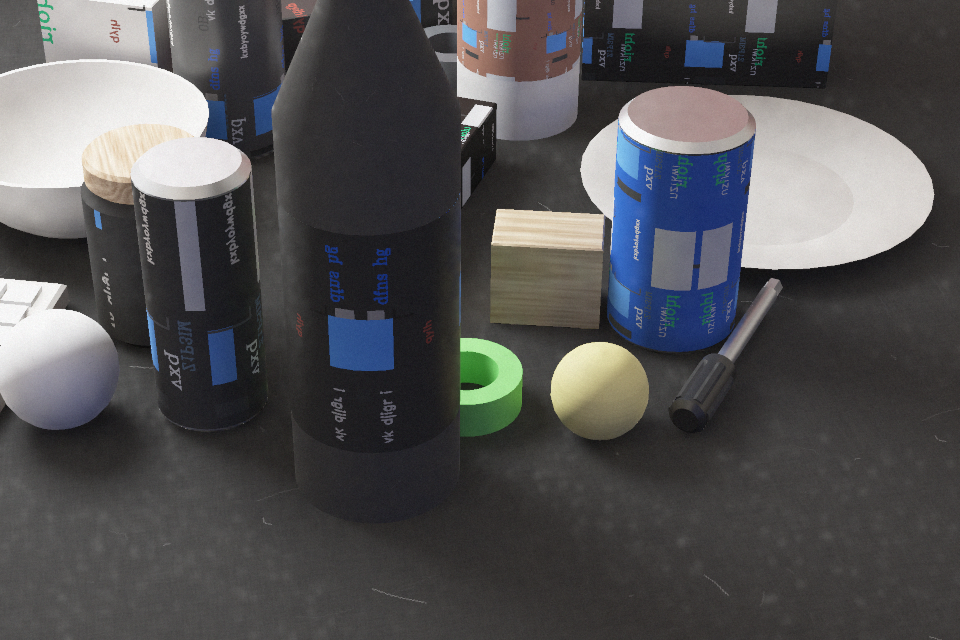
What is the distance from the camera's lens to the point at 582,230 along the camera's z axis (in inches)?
34.96

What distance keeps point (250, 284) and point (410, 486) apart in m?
0.119

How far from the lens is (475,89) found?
106.1 cm

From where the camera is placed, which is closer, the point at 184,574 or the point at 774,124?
the point at 184,574

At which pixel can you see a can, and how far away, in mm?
(201, 282), 775 mm

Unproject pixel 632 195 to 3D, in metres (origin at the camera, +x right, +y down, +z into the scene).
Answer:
(0.073, -0.060, 0.840)

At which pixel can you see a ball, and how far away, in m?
[58,369], 0.793 m

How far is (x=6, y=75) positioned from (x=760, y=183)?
443 mm

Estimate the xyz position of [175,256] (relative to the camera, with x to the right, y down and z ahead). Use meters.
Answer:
(-0.134, -0.028, 0.768)

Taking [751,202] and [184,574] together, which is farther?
[751,202]

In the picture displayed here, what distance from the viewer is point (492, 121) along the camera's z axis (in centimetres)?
102.5

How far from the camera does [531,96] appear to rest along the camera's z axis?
105.2cm

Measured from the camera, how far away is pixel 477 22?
103.5cm

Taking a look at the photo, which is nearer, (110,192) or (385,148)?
(385,148)

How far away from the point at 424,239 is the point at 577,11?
384 mm

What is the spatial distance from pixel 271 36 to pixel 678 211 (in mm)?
301

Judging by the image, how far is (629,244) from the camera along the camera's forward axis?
856 millimetres

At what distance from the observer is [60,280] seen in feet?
3.068

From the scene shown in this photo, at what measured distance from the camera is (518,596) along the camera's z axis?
73.7 centimetres
